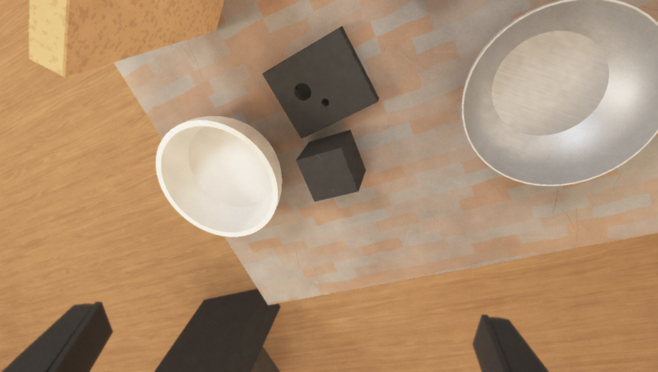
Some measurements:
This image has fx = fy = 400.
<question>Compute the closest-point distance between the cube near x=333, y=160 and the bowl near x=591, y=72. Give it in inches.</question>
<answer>3</answer>
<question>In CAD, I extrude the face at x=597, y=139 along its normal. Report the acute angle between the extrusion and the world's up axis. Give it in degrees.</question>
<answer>51</answer>
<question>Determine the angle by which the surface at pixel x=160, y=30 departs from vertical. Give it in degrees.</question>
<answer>0</answer>
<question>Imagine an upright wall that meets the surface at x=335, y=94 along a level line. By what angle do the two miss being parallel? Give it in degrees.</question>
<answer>90</answer>
